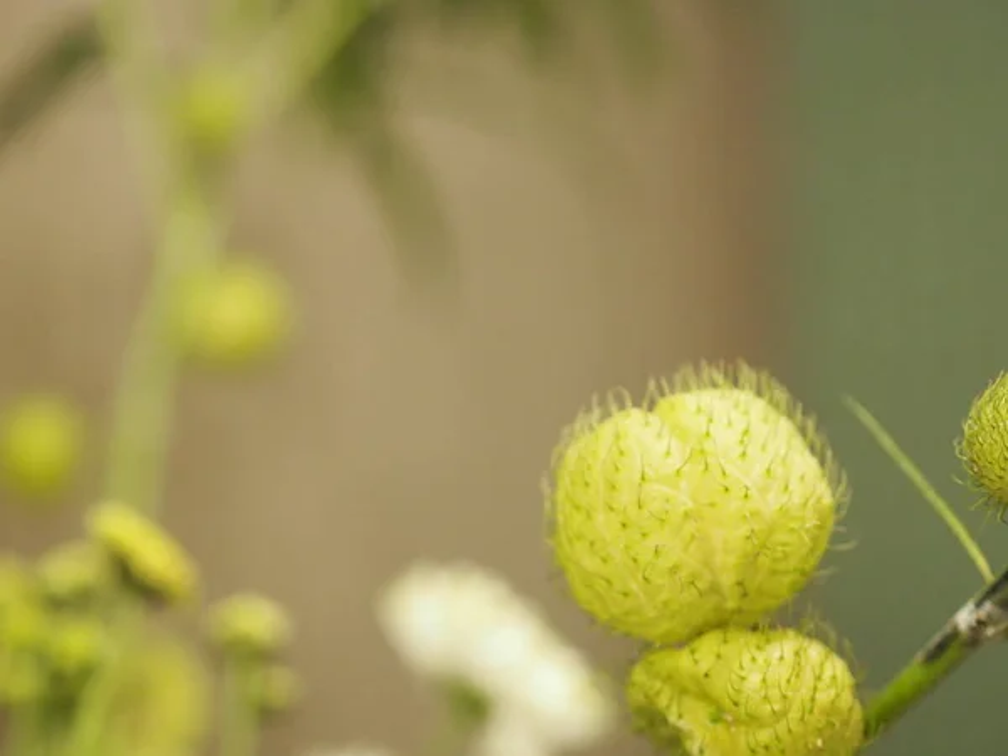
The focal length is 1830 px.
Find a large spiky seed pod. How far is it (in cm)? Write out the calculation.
Position in the image: (691, 504)
Opposite edges: (563, 568), (822, 441)
Size in the image = sqrt((822 - 563)^2 + (568 - 441)^2) = 288 px
Physical size ≈ 5.8 cm
Distance from the camera = focal length * physical size / size in the image = 1830 * 5.8 / 288 = 36.9 cm
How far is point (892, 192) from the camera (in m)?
0.468
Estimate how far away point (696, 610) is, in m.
0.366
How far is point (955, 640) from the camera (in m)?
0.361
